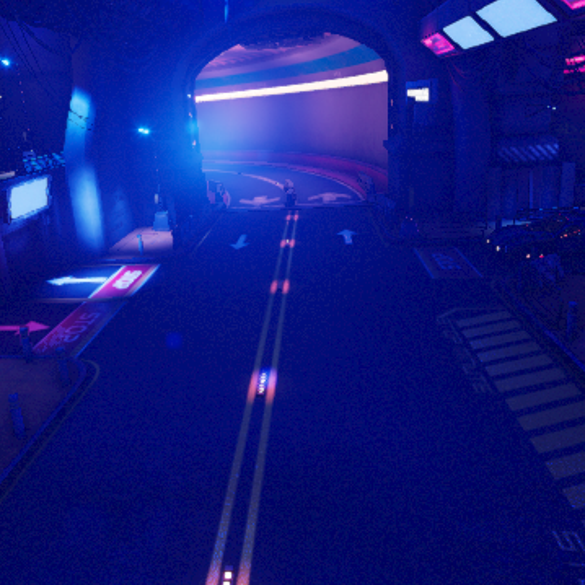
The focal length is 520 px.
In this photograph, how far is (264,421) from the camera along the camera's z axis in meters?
12.6

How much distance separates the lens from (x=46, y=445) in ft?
38.6

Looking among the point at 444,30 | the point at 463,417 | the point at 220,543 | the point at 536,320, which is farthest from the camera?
the point at 444,30

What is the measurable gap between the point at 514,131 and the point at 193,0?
17.8 meters

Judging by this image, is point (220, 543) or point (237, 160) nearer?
point (220, 543)

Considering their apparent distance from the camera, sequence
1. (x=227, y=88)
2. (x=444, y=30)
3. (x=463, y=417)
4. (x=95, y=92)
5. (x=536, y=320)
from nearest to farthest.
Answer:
(x=463, y=417) < (x=536, y=320) < (x=444, y=30) < (x=95, y=92) < (x=227, y=88)

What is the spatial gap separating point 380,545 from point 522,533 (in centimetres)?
233

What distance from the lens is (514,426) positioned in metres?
12.3

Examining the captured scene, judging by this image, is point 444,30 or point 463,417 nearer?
point 463,417

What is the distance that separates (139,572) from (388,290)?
44.7 feet

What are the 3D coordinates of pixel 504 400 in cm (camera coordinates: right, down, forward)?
(479, 238, 1327)

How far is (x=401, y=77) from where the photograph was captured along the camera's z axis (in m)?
29.4

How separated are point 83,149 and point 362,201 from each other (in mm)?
18514

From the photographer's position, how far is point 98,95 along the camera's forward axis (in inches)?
976

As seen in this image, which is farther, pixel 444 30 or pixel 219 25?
pixel 219 25

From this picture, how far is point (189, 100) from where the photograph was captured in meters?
33.1

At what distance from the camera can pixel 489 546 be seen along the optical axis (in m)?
9.37

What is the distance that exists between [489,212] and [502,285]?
9752 millimetres

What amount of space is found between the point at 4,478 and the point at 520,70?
88.1ft

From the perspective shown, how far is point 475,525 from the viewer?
32.1 feet

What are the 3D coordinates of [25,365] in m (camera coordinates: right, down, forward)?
(-8.00, 2.14, 14.93)

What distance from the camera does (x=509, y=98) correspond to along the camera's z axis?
26.8 metres

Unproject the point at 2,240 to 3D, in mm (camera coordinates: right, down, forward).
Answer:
(-12752, -2313, 21247)
